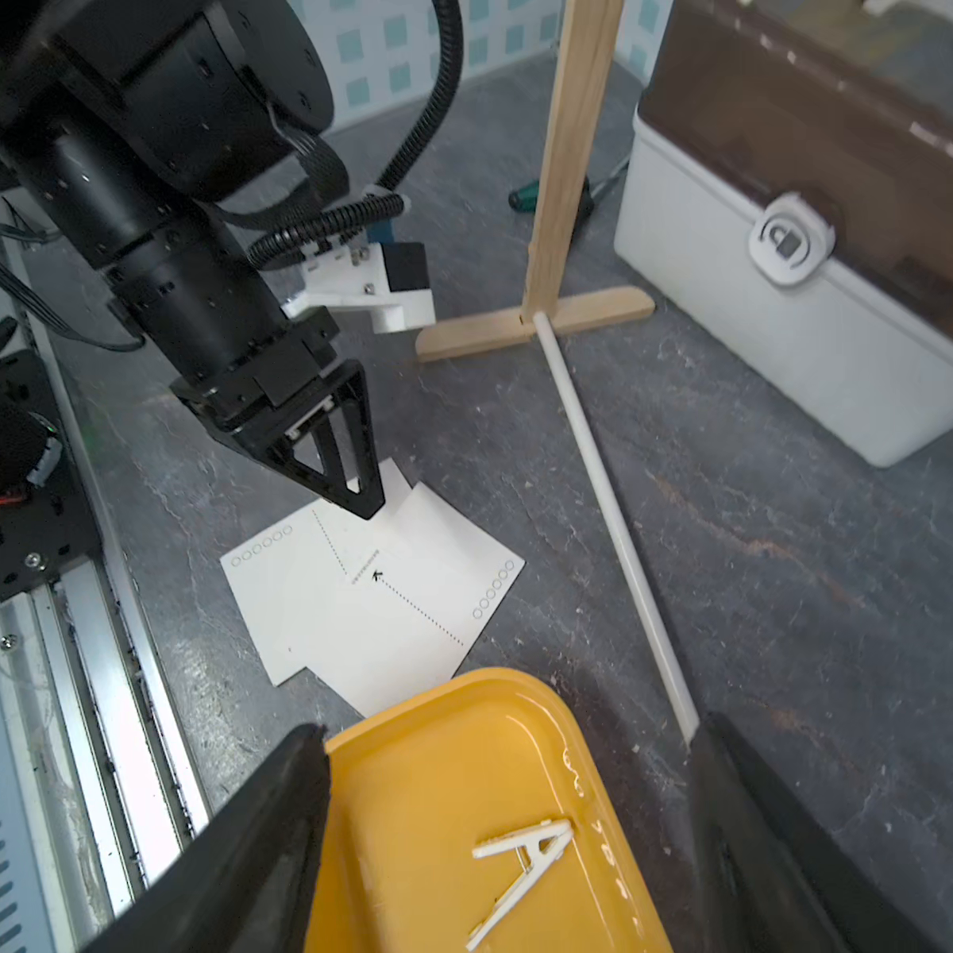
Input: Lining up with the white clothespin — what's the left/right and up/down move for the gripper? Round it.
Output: right by 1 inch, down by 9 inches
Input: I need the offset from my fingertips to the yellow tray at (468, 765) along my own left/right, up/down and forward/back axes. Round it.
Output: left by 1 inch, down by 9 inches, forward by 6 inches
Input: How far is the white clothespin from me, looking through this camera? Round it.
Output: 12 inches
